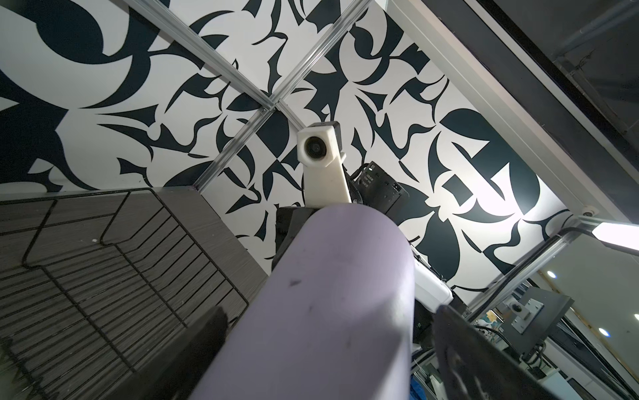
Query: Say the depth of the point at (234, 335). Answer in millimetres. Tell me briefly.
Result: Around 81 millimeters.
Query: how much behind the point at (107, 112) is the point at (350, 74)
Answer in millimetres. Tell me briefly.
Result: Approximately 352 millimeters.
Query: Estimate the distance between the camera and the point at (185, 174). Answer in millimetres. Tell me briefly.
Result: About 813 millimeters from the camera.
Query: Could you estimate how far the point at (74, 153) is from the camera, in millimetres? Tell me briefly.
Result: About 464 millimeters.
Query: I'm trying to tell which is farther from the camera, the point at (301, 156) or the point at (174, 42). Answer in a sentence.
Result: That would be the point at (174, 42).
